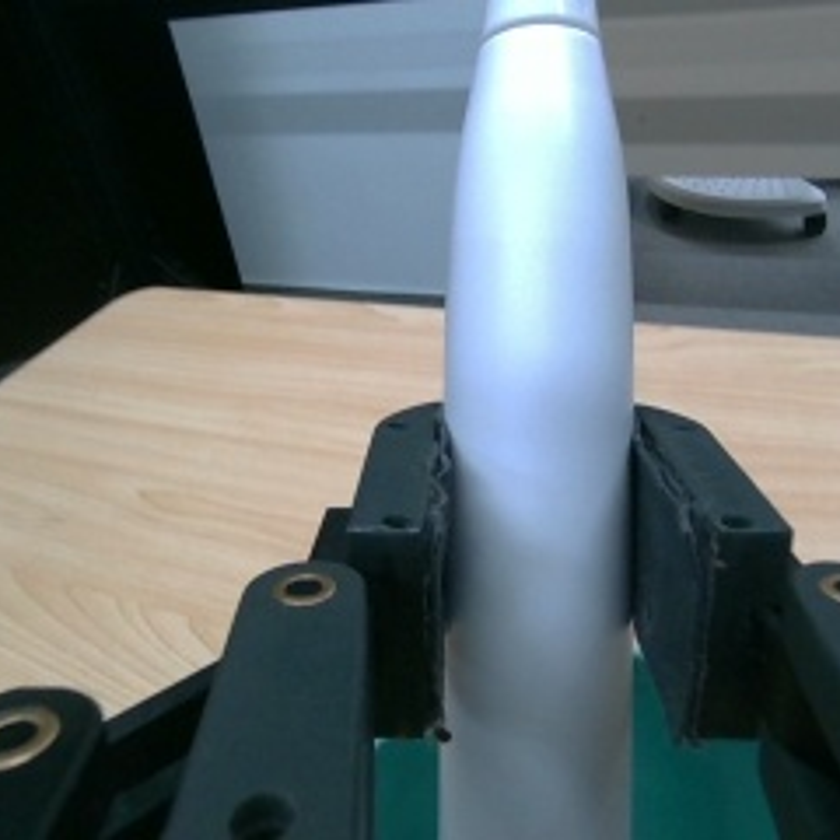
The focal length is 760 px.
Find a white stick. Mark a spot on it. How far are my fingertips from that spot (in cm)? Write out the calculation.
Where the fingertips would meet: pixel (530, 478), depth ≈ 11.2 cm
White stick: pixel (537, 757), depth ≈ 9.0 cm
Forward = object depth − fingertip depth = 9.0 − 11.2 = -2.2 cm
Right of the fingertips ≈ -0.1 cm
Down from the fingertips ≈ 3.2 cm
Straight-line distance = √(forward² + right² + down²) = √((-2.2)² + (-0.1)² + 3.2²) = 3.9 cm
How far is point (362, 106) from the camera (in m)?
1.28
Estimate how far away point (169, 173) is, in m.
1.27
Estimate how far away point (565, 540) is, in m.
0.09
